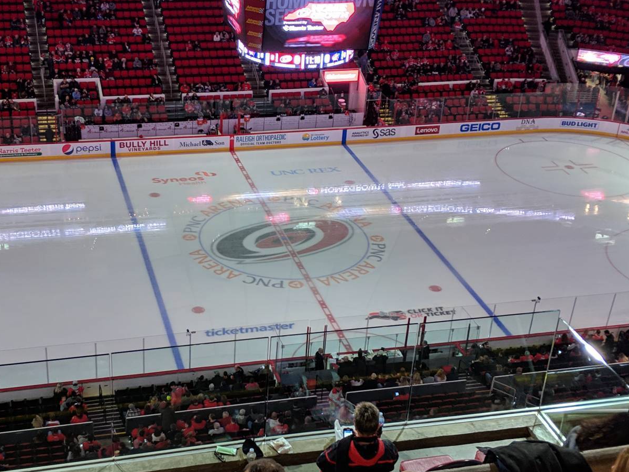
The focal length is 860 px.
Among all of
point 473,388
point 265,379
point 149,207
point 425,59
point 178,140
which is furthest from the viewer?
point 425,59

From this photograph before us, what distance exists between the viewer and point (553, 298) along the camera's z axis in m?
16.8

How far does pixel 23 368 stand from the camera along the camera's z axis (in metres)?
11.8

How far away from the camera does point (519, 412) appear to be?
7.76 metres

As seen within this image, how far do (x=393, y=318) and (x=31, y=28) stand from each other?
58.8ft

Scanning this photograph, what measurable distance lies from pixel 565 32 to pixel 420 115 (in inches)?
327

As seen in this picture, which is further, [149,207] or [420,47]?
[420,47]

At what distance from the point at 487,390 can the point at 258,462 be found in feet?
21.3

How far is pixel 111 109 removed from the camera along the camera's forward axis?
77.5 feet

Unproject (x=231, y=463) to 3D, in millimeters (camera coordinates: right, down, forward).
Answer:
(-624, 1701, 6312)

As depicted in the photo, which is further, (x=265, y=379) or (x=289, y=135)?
(x=289, y=135)

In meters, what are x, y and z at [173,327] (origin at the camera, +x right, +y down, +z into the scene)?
(-2.56, 1.66, 15.26)

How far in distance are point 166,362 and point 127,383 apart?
0.72 metres

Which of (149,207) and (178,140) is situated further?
(178,140)

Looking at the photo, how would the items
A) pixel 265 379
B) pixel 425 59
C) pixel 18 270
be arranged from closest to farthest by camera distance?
pixel 265 379
pixel 18 270
pixel 425 59

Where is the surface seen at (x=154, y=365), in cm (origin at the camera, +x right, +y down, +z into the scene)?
(-228, 184, 1197)

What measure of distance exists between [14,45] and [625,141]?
748 inches

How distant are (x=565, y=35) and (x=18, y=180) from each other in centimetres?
1976

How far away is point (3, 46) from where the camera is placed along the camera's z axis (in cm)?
2626

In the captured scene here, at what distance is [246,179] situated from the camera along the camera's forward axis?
22412mm

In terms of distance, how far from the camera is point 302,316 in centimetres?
1580

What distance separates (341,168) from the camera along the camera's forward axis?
23687mm

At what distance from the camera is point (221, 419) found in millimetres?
9623
